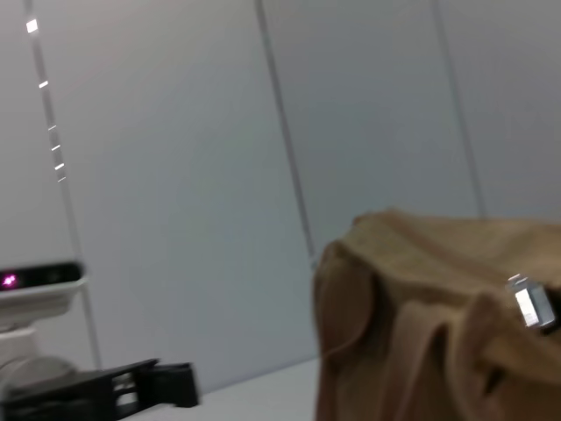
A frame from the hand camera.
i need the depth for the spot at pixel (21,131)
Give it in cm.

78.5cm

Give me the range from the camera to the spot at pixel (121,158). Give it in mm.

835mm

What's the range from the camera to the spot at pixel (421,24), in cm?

73.0cm

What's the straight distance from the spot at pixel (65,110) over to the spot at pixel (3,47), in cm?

11.9cm

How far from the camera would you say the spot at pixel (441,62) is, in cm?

72.0cm

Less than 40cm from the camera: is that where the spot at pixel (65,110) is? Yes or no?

no

